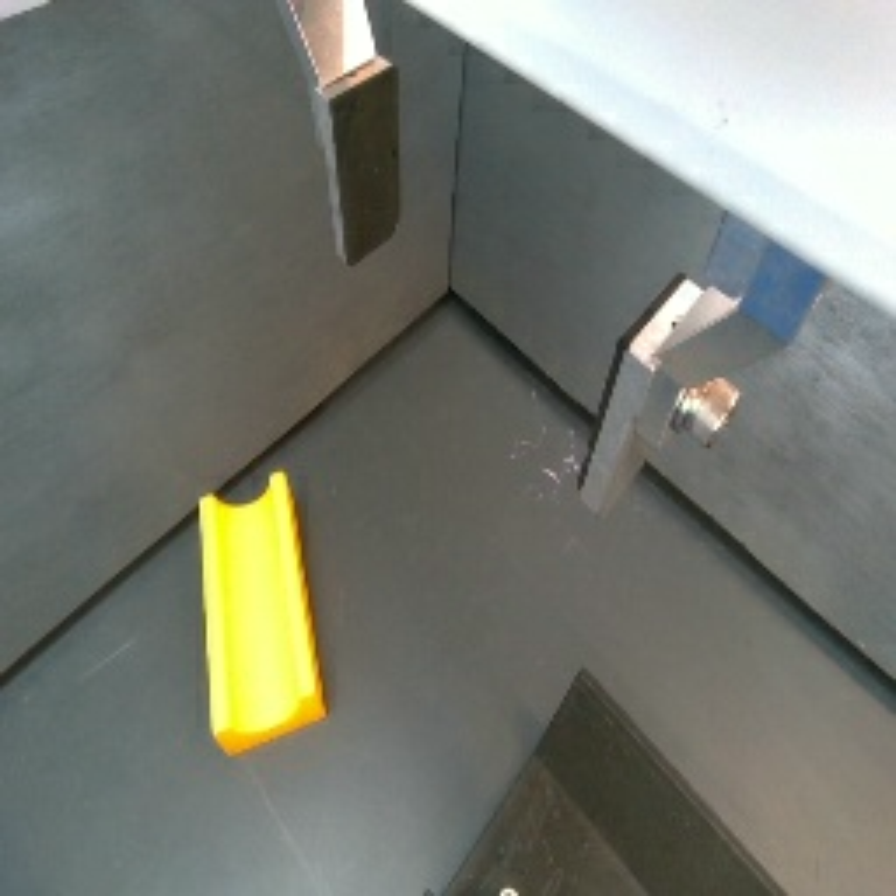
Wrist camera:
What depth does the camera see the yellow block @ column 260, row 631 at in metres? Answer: Approximately 0.278 metres.
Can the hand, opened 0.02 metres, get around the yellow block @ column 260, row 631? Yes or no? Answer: no
